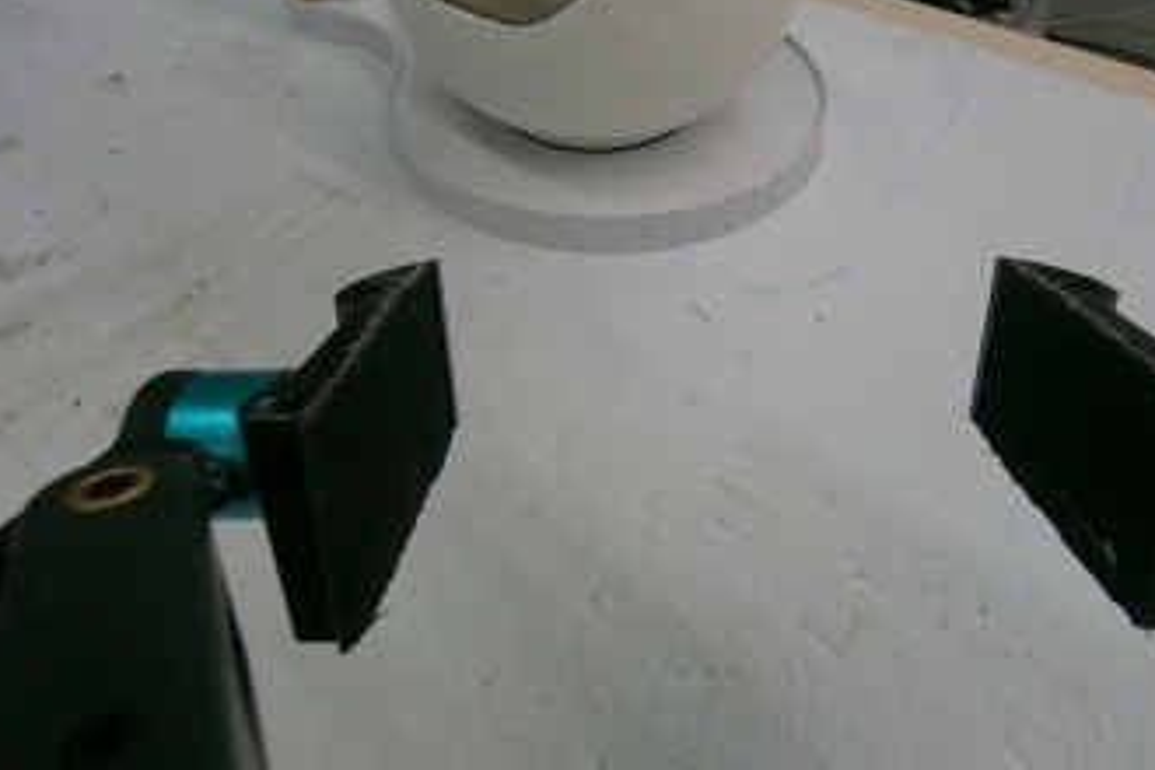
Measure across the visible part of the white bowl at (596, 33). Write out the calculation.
True size ≈ 11.5 cm
Opposite edges: (407, 38), (782, 38)
Size in pixels = 782 − 407 = 375 px
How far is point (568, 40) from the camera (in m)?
0.203
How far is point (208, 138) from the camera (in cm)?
28.4
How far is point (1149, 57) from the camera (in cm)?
167.8
